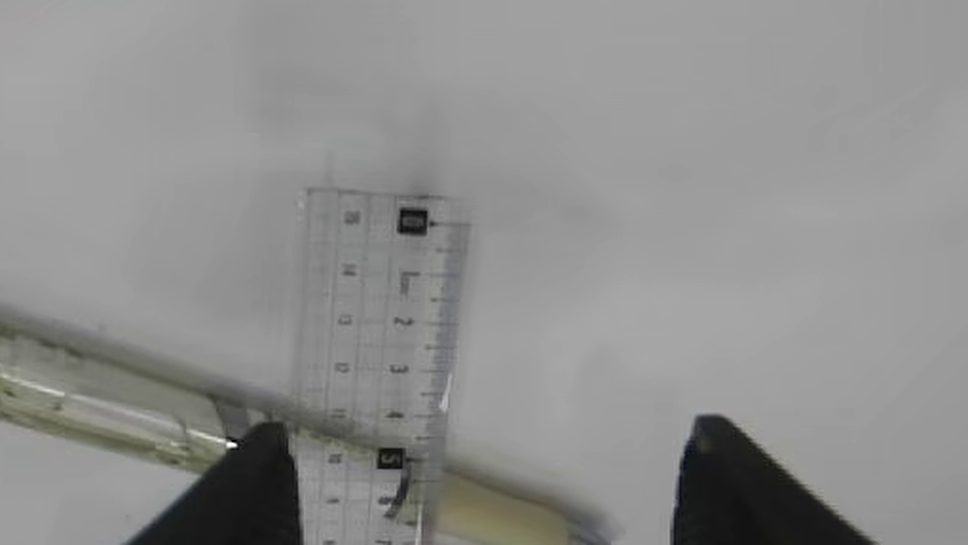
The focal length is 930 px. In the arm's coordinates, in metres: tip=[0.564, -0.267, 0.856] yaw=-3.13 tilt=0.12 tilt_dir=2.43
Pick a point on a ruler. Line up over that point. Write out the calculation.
Ruler: pixel (382, 253)
Going straight down, the gripper lands at: (452, 243)
Offset right in the picture: about -0.013 m
Offset up in the picture: about -0.002 m
Picture right, in the arm's axes = (cos(yaw), sin(yaw)) = (cos(-3.13), sin(-3.13)) = (-1.000, -0.012)
Picture up, in the arm's axes = (-sin(yaw), cos(yaw)) = (0.012, -1.000)
Move = offset right * picture right + offset up * picture up = -0.013 * (-1.000, -0.012) + (-0.002) * (0.012, -1.000) = (0.013, 0.002) m
New position = tip + move = (0.564, -0.267) + (0.013, 0.002) = (0.577, -0.265) m
Length of the move = sqrt(0.013^2 + 0.002^2) = 0.013 m
Lined up before the move (within 0.02 m)? 0.013 < 0.02, so yes
